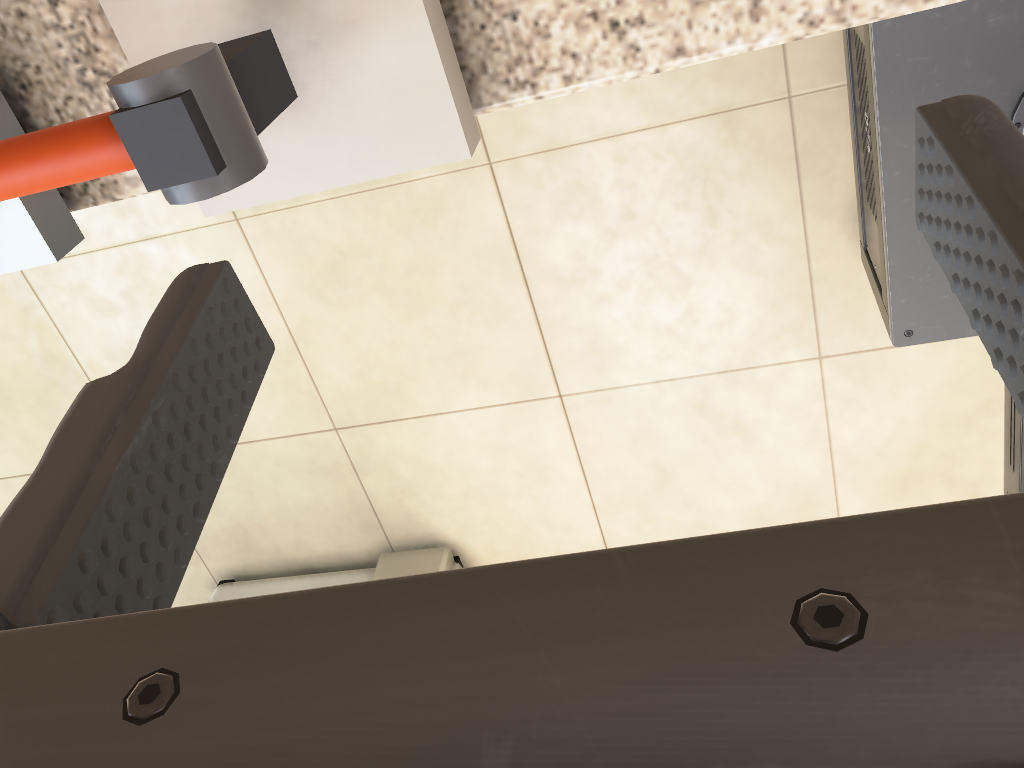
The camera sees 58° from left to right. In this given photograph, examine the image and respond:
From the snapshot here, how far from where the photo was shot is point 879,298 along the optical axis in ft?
4.082

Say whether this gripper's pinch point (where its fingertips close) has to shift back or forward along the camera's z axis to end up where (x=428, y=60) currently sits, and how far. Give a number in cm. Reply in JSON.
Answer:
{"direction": "forward", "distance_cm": 24.7}

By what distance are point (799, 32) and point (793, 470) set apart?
138.2 centimetres

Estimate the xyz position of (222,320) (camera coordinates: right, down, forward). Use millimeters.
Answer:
(-48, -10, 153)

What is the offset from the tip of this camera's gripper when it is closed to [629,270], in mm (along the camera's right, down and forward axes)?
(184, -161, 1360)

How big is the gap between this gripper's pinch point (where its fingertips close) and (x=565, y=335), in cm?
145.2

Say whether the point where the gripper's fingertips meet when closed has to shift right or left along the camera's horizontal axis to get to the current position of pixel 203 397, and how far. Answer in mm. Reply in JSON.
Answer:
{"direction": "left", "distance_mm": 55}

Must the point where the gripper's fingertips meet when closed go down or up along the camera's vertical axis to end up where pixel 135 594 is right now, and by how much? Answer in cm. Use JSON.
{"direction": "down", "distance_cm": 5.1}

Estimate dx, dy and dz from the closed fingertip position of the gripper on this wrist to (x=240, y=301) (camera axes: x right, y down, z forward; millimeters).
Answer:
(-54, 10, 6)

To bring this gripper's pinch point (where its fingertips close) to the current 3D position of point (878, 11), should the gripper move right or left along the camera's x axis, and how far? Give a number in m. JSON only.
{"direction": "right", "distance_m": 0.150}

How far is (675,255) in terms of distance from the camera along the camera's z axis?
148.6cm

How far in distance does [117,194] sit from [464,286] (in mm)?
1079

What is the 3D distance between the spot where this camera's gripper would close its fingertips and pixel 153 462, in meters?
0.071

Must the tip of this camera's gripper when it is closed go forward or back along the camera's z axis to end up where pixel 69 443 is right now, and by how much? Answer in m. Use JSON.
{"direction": "back", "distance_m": 0.027}

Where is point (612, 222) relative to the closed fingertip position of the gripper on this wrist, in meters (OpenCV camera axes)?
(0.151, -0.232, 1.316)

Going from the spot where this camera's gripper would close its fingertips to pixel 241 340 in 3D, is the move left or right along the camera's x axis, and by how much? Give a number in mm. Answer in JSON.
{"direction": "left", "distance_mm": 54}

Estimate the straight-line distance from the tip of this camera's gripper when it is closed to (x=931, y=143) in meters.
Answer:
0.057

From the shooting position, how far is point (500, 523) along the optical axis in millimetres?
1878

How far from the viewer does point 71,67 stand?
46.6 cm

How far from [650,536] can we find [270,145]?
1.518m
